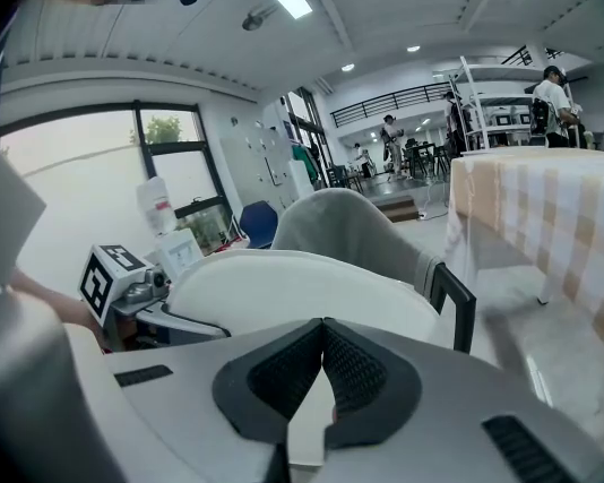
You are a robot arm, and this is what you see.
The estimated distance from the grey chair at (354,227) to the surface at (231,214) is 7.5 ft.
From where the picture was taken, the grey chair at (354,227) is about 1.5 ft away.
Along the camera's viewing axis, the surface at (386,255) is 1.3 ft out.
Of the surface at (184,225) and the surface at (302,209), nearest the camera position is the surface at (302,209).
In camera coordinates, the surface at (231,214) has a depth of 7.8 ft.
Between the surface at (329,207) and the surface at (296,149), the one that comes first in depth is the surface at (329,207).
